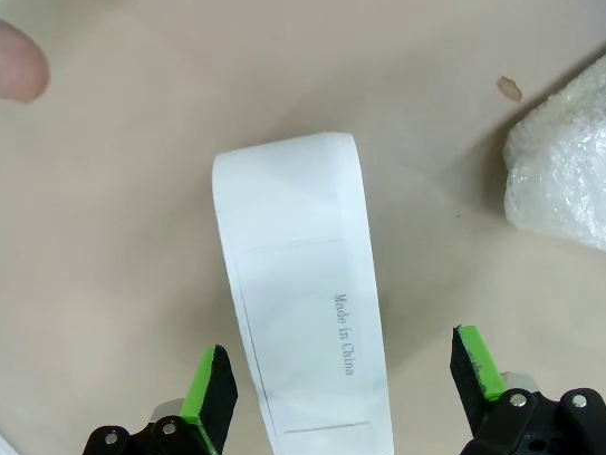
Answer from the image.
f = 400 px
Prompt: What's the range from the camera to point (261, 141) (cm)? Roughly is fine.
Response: 19 cm

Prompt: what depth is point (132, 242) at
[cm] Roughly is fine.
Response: 20 cm

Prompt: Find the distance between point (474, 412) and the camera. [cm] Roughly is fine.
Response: 10 cm

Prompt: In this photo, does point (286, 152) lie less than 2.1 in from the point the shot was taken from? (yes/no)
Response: No

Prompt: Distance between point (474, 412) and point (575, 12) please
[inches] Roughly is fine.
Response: 9 in

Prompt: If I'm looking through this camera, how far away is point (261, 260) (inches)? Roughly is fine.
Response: 5 in

